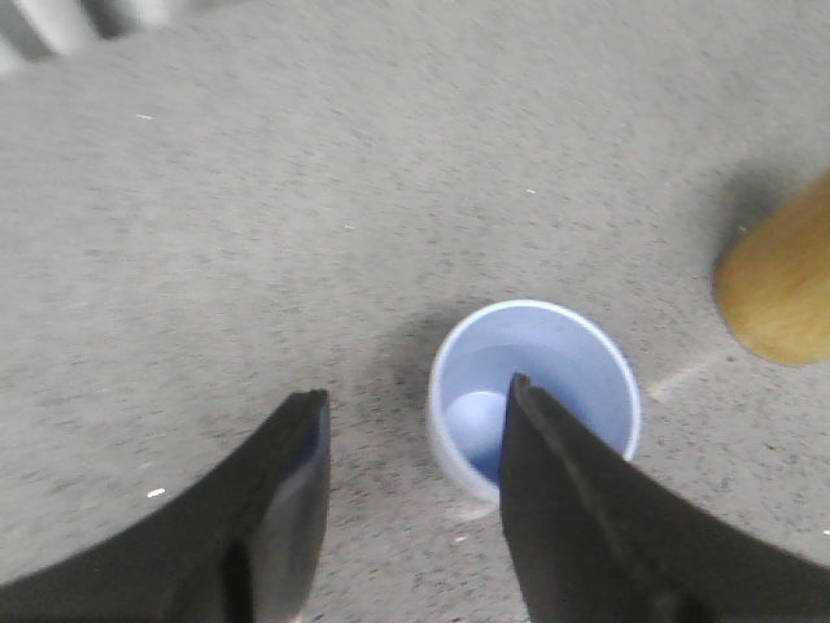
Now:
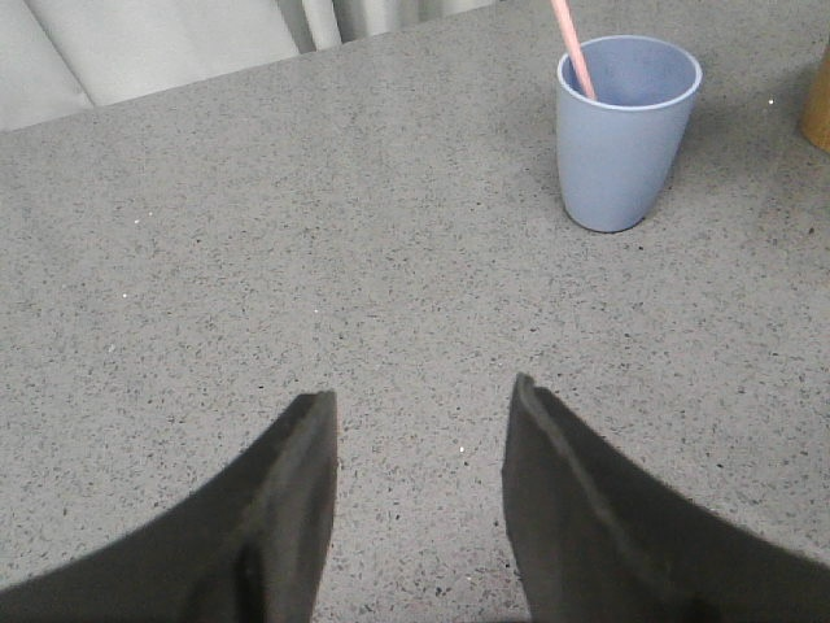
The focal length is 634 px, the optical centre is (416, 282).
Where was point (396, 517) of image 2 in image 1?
out of view
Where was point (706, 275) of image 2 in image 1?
hidden
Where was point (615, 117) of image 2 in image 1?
hidden
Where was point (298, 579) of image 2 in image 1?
on the gripper
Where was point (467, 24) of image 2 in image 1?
[301, 29]
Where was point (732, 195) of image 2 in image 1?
hidden
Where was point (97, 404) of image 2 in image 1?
out of view
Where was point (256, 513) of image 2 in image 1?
on the gripper
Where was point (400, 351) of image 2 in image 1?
out of view
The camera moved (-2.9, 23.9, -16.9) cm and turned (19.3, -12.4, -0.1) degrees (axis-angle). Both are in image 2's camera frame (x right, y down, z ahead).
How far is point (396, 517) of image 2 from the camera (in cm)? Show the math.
In image 1: out of view, so can't triangulate
Depth: about 31.6 cm
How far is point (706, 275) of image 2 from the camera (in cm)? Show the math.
In image 1: hidden, so can't triangulate
Depth: about 39.4 cm
